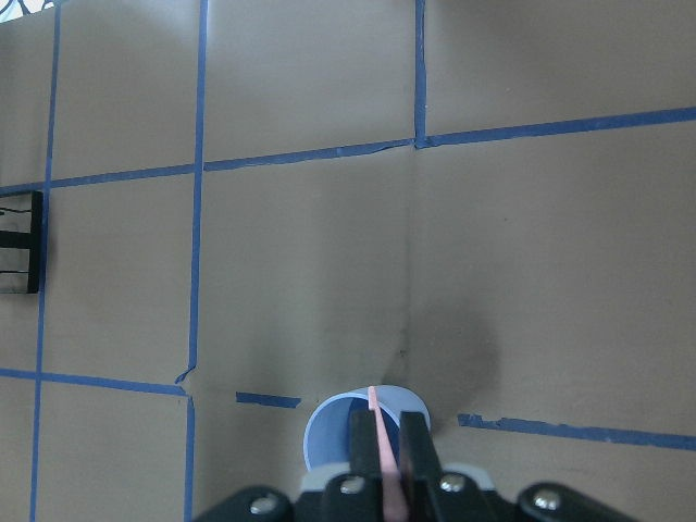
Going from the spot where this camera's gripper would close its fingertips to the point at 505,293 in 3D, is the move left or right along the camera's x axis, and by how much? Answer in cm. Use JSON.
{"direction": "right", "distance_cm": 11.2}

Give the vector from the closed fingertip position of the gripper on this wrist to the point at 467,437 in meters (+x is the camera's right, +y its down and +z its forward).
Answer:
(0.082, 0.088, 0.254)

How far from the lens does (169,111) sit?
0.56 m

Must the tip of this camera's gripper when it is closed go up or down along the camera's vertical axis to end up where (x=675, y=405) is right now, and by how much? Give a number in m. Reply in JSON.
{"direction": "down", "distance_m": 0.046}

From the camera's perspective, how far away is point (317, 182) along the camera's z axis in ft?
1.59

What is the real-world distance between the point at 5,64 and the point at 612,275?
2.590 ft

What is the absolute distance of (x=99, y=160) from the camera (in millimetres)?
600

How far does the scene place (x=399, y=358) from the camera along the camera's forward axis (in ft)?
1.45

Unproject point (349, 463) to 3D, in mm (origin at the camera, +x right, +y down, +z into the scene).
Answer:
(-1, 53, 129)

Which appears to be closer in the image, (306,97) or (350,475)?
(350,475)

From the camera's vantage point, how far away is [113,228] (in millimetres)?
584

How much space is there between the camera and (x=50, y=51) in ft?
2.13

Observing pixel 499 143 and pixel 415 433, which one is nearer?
pixel 415 433

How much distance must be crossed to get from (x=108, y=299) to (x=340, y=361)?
0.30 metres

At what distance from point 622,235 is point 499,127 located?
129 mm

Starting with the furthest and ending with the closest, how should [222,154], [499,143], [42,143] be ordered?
[42,143]
[222,154]
[499,143]

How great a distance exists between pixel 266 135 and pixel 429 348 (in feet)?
0.87

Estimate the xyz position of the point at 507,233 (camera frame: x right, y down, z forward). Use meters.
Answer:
(0.125, -0.020, 0.412)

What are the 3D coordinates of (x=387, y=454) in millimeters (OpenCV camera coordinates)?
(10, 60, 153)

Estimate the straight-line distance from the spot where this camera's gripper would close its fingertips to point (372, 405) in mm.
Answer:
71

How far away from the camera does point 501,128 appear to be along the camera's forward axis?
0.42 m

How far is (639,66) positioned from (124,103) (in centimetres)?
53.2

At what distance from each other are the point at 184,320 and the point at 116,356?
105 millimetres

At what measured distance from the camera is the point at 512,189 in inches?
16.23

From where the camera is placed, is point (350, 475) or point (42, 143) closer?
point (350, 475)

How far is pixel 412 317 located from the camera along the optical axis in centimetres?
43.8

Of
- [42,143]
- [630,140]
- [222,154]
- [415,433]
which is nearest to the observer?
[415,433]
